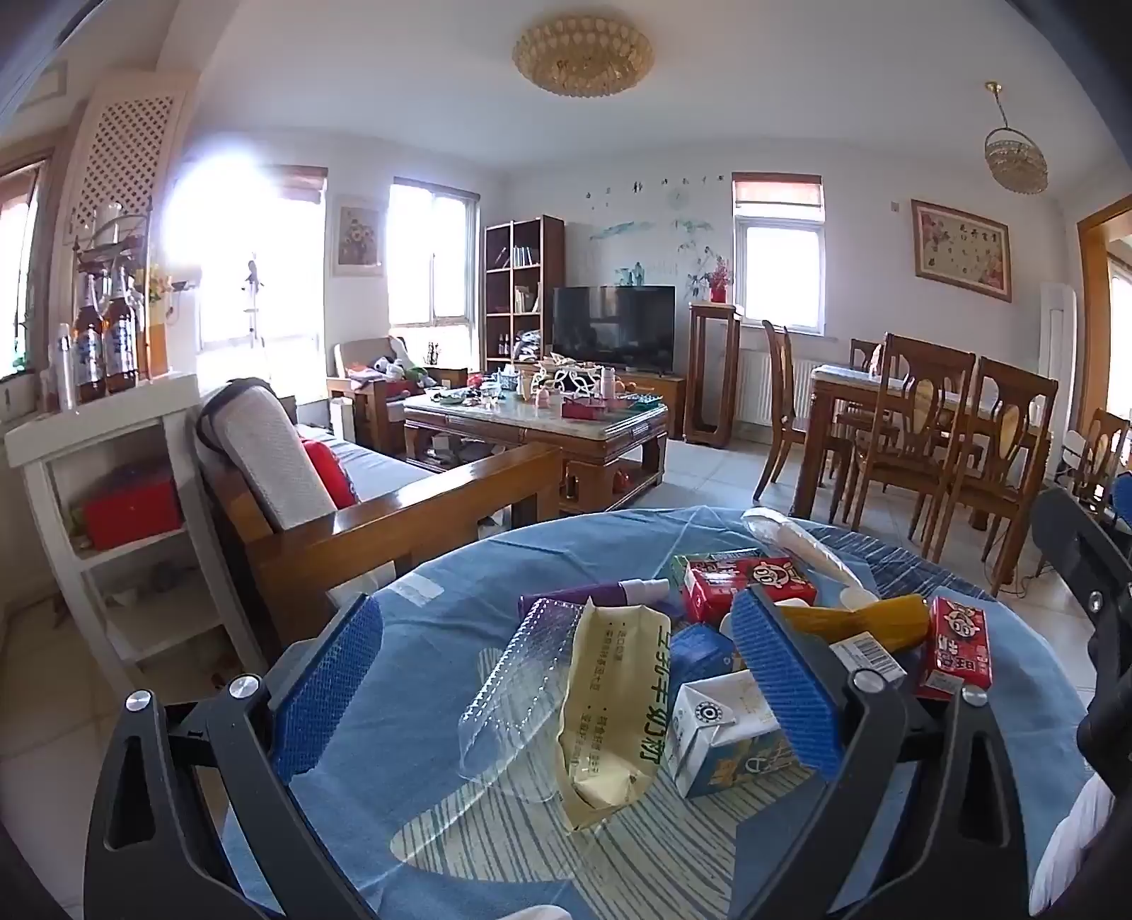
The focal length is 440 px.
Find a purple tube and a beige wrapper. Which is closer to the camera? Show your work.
Purple tube: pixel (630, 592), depth ≈ 30.6 cm
Beige wrapper: pixel (615, 710), depth ≈ 18.2 cm
Depths: 18.2 < 30.6
Answer: beige wrapper
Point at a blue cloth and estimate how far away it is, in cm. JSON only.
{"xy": [426, 841], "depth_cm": 13.9}
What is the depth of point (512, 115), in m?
2.945
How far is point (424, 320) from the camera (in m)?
4.115
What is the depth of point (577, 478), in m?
2.125
